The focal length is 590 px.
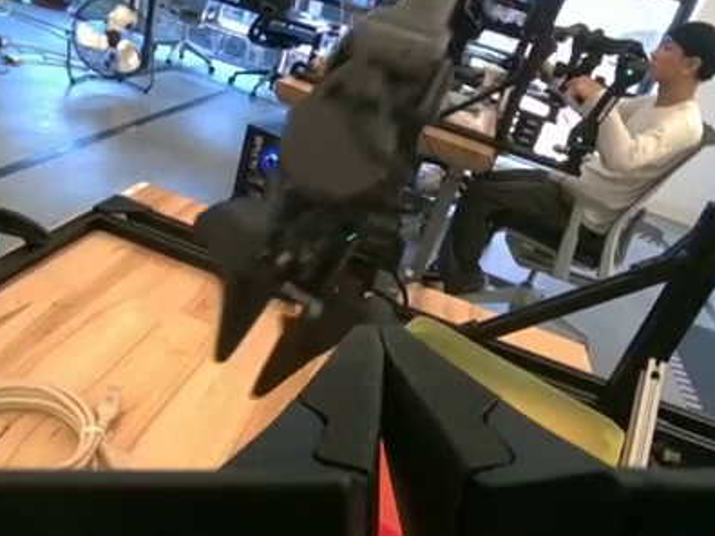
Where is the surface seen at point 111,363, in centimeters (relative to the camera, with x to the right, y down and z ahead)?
(-25.9, 10.0, 60.4)

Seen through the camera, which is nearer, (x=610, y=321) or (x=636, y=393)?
(x=636, y=393)

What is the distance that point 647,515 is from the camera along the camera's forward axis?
0.120ft

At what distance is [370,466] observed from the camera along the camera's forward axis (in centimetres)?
6.1

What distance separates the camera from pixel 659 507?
0.04 meters

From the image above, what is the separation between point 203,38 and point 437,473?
18.242 feet

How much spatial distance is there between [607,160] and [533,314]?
166.3 centimetres

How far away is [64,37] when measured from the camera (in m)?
4.80

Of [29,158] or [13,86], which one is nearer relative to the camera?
[29,158]

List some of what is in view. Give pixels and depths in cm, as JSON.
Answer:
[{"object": "person", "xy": [650, 124], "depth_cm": 220.7}]

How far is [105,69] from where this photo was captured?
14.706 feet

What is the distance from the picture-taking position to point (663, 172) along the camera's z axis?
2.22 meters

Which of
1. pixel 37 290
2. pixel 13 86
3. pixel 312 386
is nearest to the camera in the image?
pixel 312 386

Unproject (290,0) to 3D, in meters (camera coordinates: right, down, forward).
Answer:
(-0.522, -2.062, 4.446)

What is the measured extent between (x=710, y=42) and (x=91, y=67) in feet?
13.67

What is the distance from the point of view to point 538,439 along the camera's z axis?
66 millimetres

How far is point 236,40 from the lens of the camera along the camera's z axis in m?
5.01

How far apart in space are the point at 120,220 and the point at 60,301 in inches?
8.10
